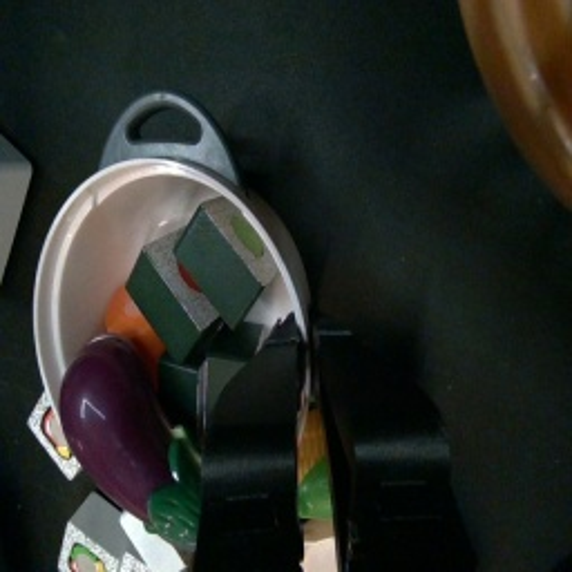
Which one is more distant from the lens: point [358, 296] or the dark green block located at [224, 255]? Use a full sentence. Of point [358, 296] and the dark green block located at [224, 255], the more remote from the camera is point [358, 296].
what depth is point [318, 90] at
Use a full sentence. The depth at point [318, 90] is 5.7 in.
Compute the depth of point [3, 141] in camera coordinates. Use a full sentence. In this image, the depth of point [3, 141] is roughly 6.9 in.
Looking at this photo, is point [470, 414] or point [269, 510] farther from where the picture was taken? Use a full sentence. Depth comparison of point [470, 414] and point [269, 510]: the farther is point [470, 414].
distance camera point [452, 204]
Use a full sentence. The camera sees point [452, 204] at a depth of 5.6 in.
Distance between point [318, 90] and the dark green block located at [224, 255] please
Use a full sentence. Between point [318, 90] and the dark green block located at [224, 255], the distance is 2.6 in.
